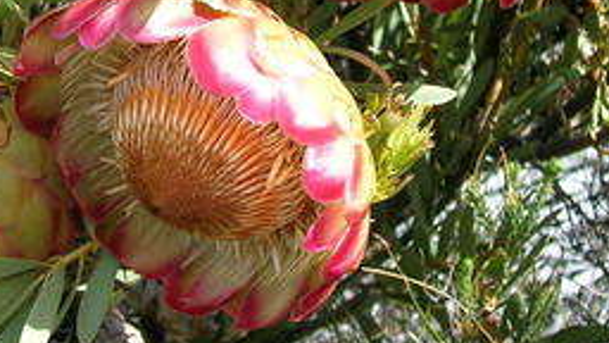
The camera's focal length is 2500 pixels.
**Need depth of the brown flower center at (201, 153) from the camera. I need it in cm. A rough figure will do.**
53

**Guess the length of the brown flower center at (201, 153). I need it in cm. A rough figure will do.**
5

